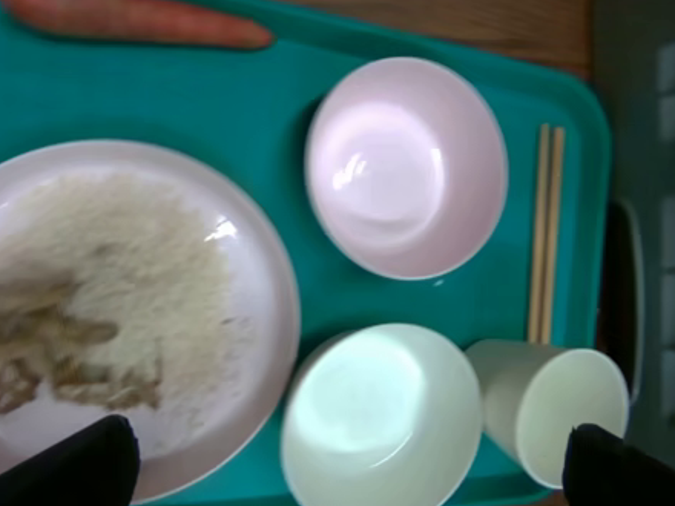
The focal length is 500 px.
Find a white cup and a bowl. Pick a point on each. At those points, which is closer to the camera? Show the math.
White cup: pixel (554, 388), depth ≈ 26.5 cm
Bowl: pixel (407, 157), depth ≈ 31.2 cm
Compare the depths: 26.5 < 31.2
Closer to the camera: white cup
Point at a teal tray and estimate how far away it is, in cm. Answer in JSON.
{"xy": [11, 91], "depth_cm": 24.5}
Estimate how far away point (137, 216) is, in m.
0.259
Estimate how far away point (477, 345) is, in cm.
33.5
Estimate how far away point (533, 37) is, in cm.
35.0
